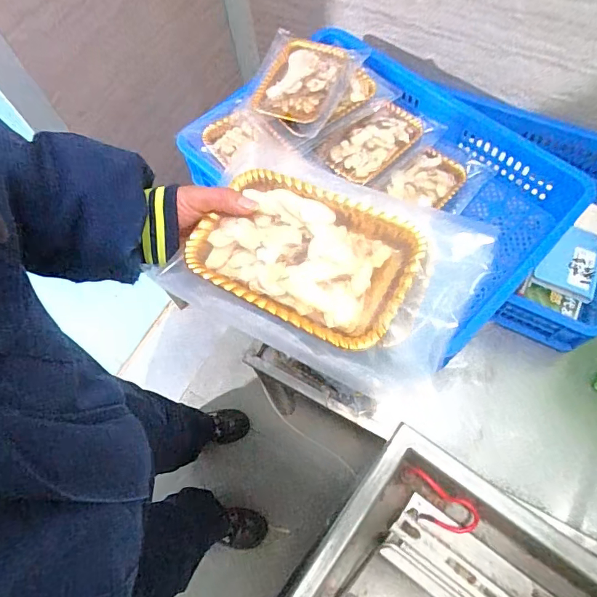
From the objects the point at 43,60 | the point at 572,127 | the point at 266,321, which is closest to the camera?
the point at 266,321

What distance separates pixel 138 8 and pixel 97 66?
0.154m

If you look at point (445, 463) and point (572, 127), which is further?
point (572, 127)

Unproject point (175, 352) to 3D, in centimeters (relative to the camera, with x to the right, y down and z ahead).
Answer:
(-37.7, 16.6, 136.0)

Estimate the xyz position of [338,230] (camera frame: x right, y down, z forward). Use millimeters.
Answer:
(34, -59, 384)

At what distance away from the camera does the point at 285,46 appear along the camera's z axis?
80.2 cm

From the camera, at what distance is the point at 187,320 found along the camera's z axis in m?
1.390

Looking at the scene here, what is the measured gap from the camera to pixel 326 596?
425 mm

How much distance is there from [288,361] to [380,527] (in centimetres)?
38.3

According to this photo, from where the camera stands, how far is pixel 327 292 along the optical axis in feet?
1.183

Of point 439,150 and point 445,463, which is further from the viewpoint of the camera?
point 439,150

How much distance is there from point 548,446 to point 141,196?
76.9 cm

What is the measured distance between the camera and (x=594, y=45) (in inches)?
28.93

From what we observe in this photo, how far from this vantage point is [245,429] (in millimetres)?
1247

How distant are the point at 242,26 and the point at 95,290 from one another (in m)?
0.876

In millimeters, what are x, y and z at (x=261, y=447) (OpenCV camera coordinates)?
(-104, 414, 1228)

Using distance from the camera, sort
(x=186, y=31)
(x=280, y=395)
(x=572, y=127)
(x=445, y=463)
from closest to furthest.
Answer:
(x=445, y=463) → (x=572, y=127) → (x=186, y=31) → (x=280, y=395)

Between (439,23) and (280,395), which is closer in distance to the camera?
(439,23)

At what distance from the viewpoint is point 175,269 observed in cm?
38.9

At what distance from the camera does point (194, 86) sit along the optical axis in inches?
42.67

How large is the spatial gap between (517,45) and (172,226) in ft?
2.466

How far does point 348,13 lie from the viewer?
0.926m
